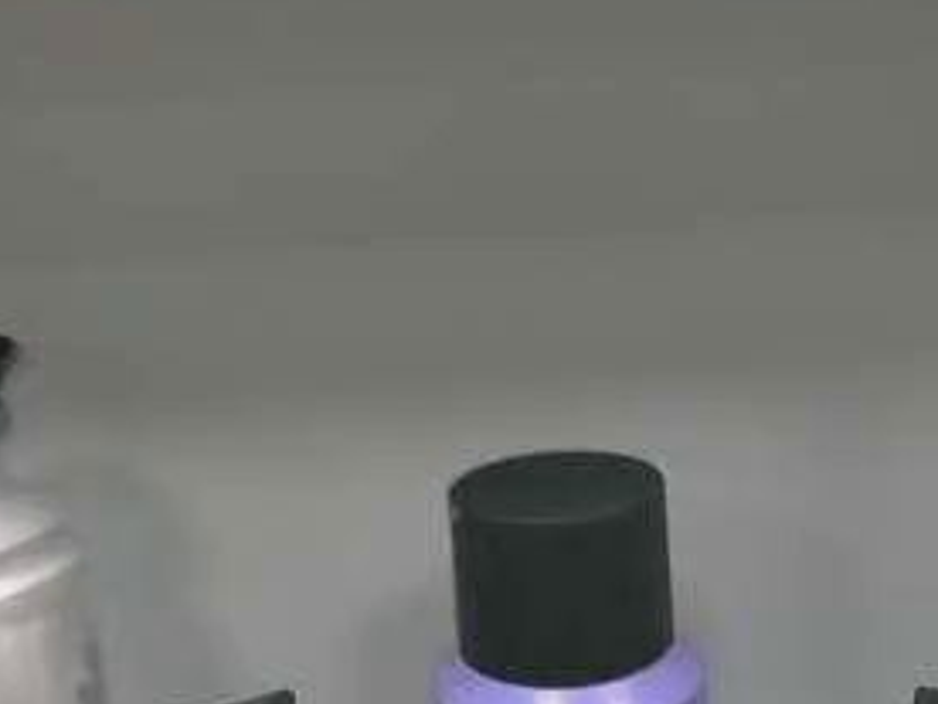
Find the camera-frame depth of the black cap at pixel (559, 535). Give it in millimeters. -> I'd estimate 203 mm.
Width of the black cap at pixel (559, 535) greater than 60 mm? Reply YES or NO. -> NO
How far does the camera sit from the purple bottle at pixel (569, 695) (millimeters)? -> Looks like 204 mm.
